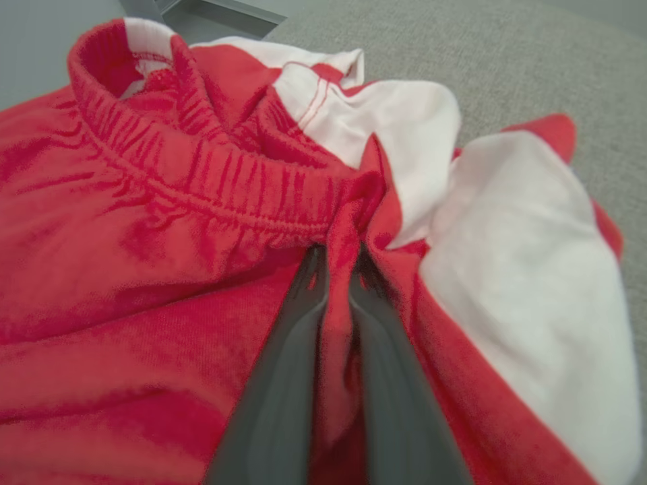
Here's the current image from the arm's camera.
* **pixel (601, 134) or pixel (534, 38) farther away:** pixel (534, 38)
* **farther from lens, pixel (480, 43) or pixel (49, 38):** pixel (49, 38)
* **pixel (3, 56) depth from viewpoint:** 35 cm
* **true distance pixel (383, 40) to pixel (49, 38):** 44 cm
